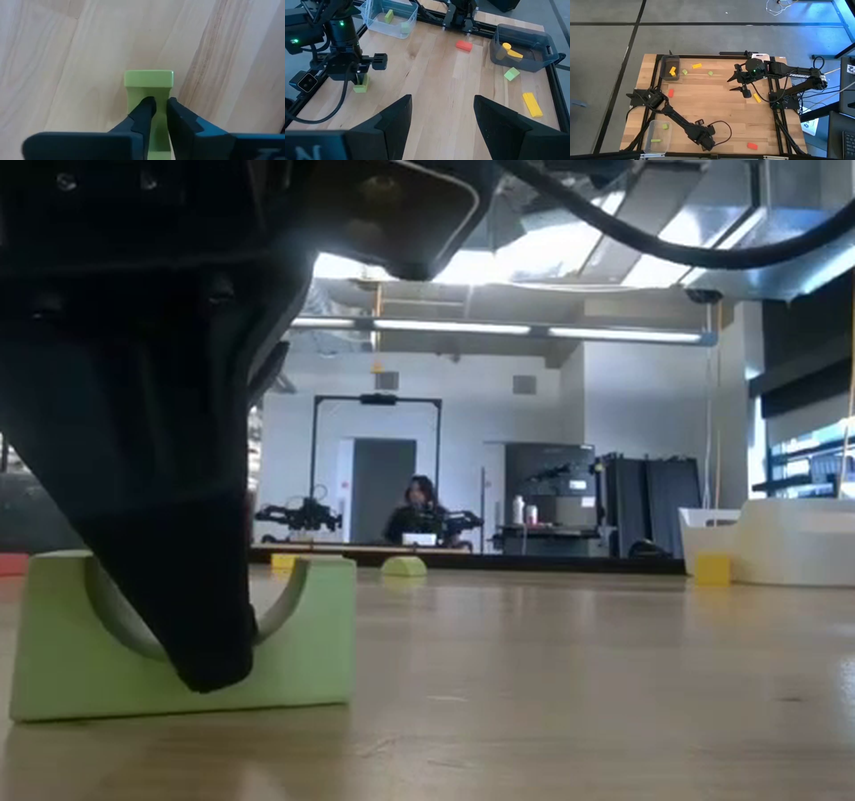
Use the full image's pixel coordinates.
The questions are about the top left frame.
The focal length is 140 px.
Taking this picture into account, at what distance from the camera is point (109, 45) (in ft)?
0.336

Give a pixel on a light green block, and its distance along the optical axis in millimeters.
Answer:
[149,79], 94 millimeters

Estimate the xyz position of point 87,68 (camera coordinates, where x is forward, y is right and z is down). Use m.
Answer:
(0.105, -0.041, -0.009)

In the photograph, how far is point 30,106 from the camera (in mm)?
112

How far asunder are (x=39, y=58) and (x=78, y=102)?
4.2cm

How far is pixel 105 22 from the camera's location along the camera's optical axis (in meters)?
0.100

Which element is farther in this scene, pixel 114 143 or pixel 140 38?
pixel 140 38

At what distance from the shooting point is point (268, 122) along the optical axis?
0.107 meters

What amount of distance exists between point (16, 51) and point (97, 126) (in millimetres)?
82

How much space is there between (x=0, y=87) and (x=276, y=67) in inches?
8.05

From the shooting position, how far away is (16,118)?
114 mm

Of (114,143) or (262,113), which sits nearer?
(114,143)

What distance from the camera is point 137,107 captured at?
8.9cm

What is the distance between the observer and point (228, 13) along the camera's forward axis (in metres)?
0.096

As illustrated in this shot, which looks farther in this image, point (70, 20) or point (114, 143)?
point (70, 20)

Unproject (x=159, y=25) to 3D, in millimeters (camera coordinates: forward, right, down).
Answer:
(99, 11, -38)

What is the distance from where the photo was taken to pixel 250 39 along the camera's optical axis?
3.86 inches
